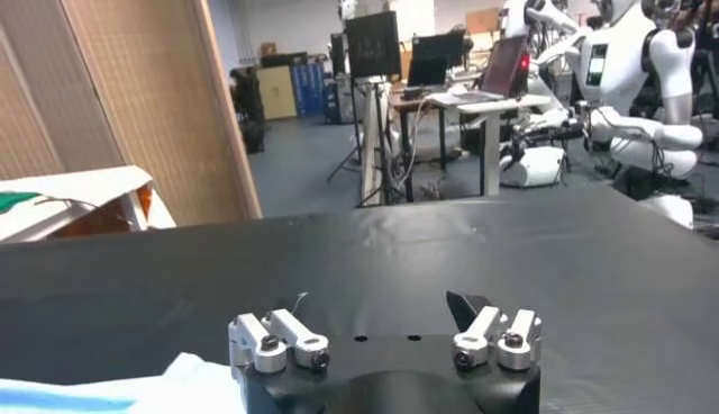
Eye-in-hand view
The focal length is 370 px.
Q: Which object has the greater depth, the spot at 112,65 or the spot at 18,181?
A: The spot at 112,65.
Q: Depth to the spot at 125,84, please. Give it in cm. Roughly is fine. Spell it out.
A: One hundred sixty-seven centimetres.
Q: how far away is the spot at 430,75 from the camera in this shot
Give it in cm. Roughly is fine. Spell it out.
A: Three hundred seven centimetres.
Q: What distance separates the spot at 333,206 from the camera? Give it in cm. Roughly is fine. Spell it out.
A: Two hundred ninety-one centimetres.
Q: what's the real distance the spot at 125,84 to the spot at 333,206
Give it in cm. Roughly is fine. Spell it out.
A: One hundred sixty centimetres.
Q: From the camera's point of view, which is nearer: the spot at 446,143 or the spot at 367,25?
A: The spot at 367,25.
